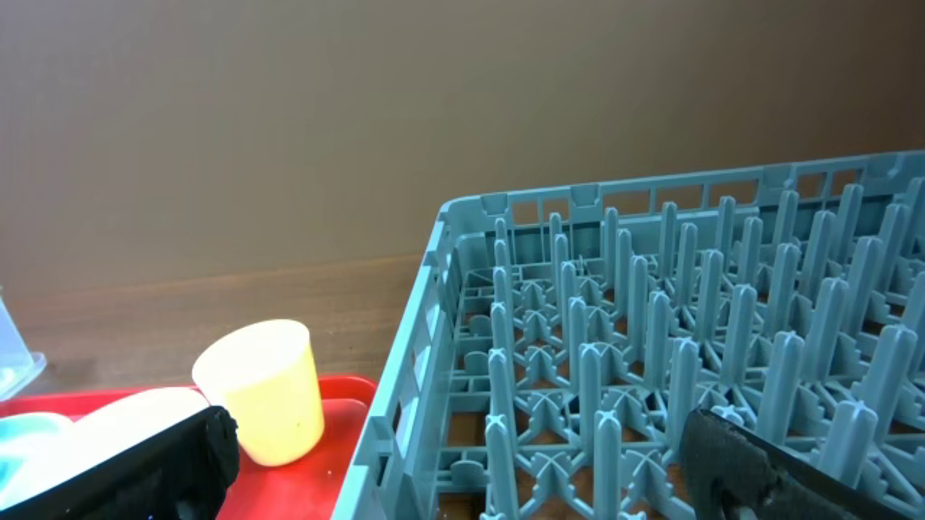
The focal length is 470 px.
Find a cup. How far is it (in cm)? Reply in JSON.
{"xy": [255, 376], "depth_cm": 30.2}
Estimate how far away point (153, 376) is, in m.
0.47
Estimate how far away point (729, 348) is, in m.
0.30
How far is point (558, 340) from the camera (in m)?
0.39
